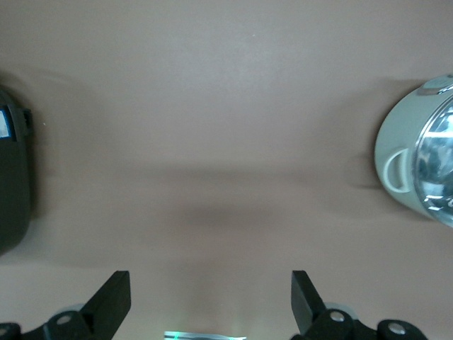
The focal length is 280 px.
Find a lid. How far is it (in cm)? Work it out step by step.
Location: (433, 161)
Opposite edges: (433, 113), (433, 217)
Apparent size = 217 - 113 = 104 px
Actual size: about 16.2 cm
Depth = focal length * actual size / apparent size = 280 * 16.2 / 104 = 43.6 cm
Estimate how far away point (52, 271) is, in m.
0.61
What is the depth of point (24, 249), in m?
0.60
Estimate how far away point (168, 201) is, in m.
0.57
